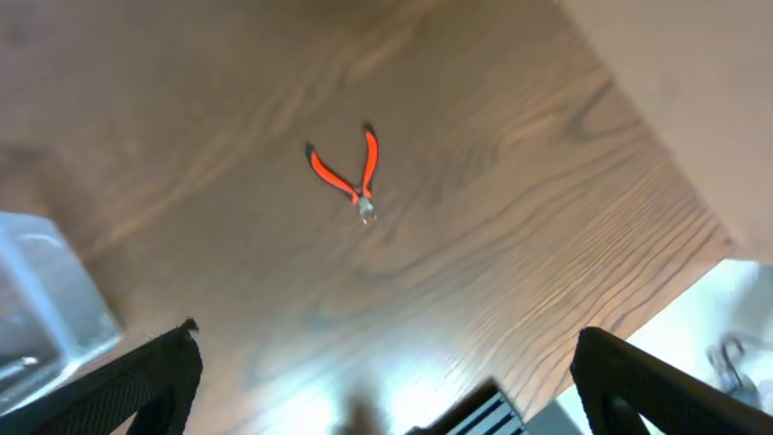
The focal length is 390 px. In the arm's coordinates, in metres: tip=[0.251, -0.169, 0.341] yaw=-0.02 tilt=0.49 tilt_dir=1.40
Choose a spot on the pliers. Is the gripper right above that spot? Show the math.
Pliers: at (358, 193)
Spot straight below the gripper: (358, 261)
Offset right in the image ≈ -0.002 m
Offset up in the image ≈ 0.079 m
Image right, in the arm's axes = (cos(yaw), sin(yaw)) = (cos(-0.02), sin(-0.02)) = (1.000, -0.020)
Image up, in the arm's axes = (-sin(yaw), cos(yaw)) = (0.020, 1.000)
Move = offset right × image right + offset up × image up = -0.002 × (1.000, -0.020) + 0.079 × (0.020, 1.000) = (0.000, 0.079) m
Target = tip + move = (0.251, -0.169) + (0.000, 0.079) = (0.251, -0.090) m
Length of the move = √(0.000² + 0.079²) = 0.079 m
Lined up (within 0.02 m)? 0.079 ≥ 0.02, so no
